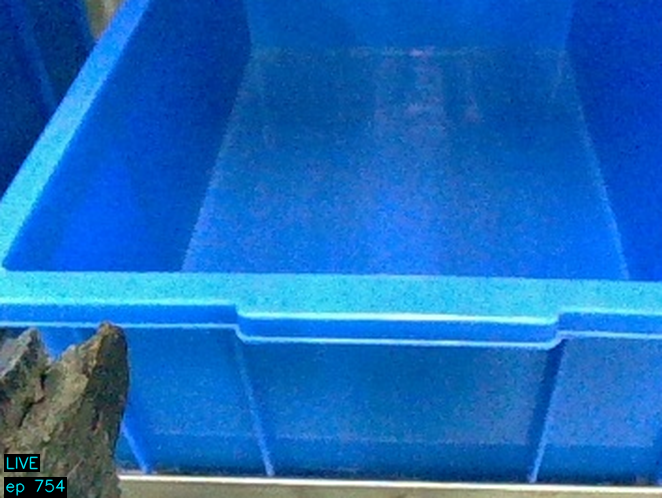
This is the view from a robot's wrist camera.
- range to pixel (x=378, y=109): 67 cm
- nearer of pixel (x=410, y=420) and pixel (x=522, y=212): pixel (x=410, y=420)
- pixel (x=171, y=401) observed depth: 35 cm
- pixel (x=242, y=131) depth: 66 cm
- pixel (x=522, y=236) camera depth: 54 cm
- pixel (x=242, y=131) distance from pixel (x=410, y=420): 38 cm
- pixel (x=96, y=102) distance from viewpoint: 39 cm
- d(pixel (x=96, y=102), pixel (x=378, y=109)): 33 cm
